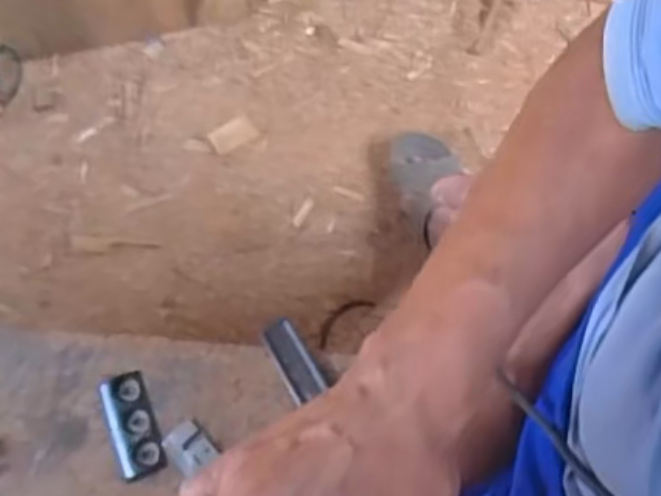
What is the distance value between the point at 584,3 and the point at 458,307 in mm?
1240

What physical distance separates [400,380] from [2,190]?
1210 mm

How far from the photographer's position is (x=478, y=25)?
145.6 centimetres

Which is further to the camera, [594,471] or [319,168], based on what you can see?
[319,168]

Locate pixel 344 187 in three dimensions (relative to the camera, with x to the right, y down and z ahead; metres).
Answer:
(0.024, -0.097, 1.381)

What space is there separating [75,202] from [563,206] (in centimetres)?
118.7

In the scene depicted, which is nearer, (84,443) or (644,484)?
(644,484)

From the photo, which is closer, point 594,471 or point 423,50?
point 594,471

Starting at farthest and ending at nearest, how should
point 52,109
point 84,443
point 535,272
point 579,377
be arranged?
point 52,109 → point 84,443 → point 579,377 → point 535,272

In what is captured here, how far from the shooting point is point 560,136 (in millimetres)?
388

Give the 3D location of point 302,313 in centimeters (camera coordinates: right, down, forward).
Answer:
(-4.0, 9.9, 133.7)

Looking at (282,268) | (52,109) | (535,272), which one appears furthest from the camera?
(52,109)

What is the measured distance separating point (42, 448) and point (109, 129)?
87.1 cm

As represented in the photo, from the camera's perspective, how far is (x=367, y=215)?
136.6 cm

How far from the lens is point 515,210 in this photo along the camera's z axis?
15.01 inches

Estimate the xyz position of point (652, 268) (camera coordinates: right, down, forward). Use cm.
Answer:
(20.3, 1.3, 53.0)

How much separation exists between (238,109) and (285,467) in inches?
45.80

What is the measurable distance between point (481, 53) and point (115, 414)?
98.6 cm

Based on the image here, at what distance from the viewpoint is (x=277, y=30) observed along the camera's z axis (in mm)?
1515

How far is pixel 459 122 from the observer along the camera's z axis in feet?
4.497

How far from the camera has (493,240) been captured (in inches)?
14.93

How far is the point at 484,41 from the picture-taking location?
1448mm

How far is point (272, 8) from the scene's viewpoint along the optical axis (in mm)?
1529
